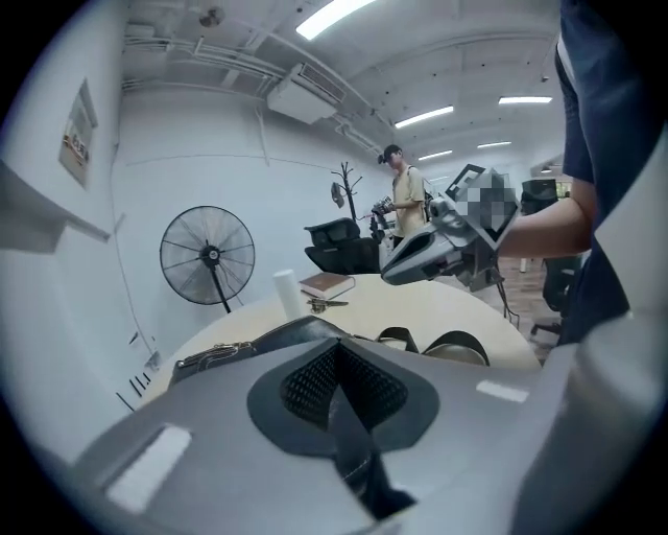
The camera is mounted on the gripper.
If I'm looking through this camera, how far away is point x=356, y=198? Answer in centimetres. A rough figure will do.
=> 317 cm
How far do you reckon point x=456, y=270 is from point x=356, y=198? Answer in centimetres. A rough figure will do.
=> 330 cm
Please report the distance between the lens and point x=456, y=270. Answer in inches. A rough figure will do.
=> 7 in
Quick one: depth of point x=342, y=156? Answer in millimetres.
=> 2976 mm
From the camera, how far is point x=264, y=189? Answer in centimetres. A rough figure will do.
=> 169 cm
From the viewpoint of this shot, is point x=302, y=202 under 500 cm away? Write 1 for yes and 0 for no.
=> 1
